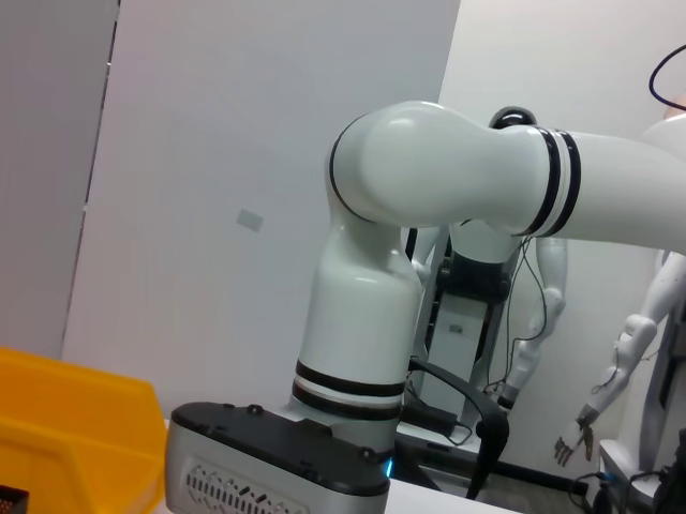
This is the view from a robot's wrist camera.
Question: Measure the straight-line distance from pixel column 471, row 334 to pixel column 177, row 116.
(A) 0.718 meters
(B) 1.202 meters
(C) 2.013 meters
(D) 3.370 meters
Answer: C

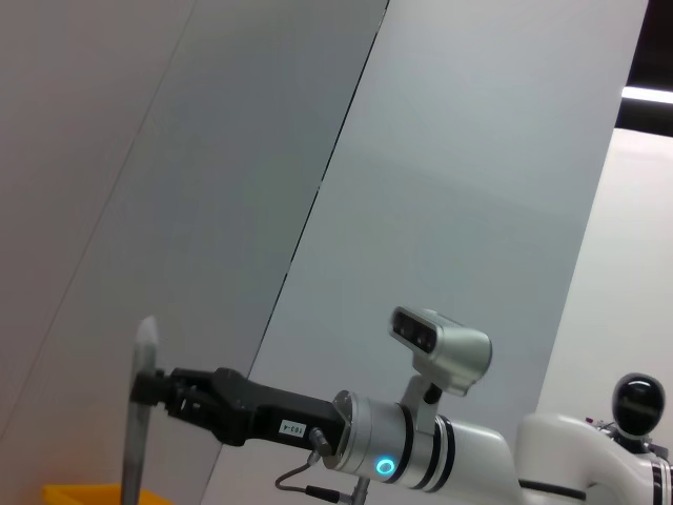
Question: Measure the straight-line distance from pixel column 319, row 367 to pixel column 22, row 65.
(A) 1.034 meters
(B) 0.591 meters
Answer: B

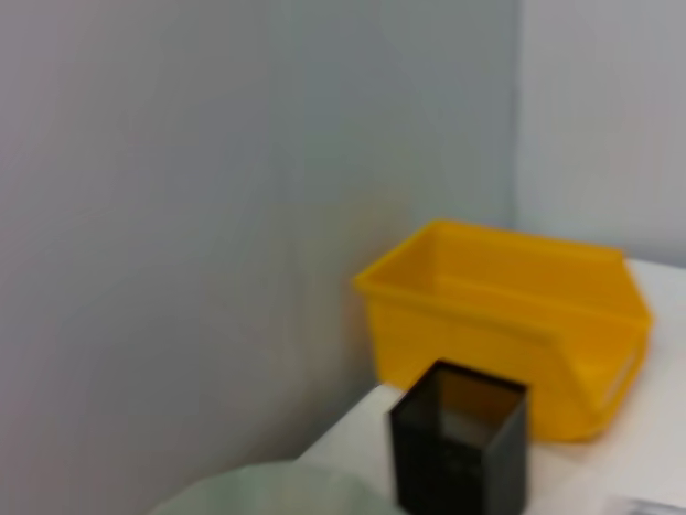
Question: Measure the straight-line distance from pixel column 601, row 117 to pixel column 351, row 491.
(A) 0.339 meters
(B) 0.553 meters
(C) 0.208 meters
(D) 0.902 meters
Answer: B

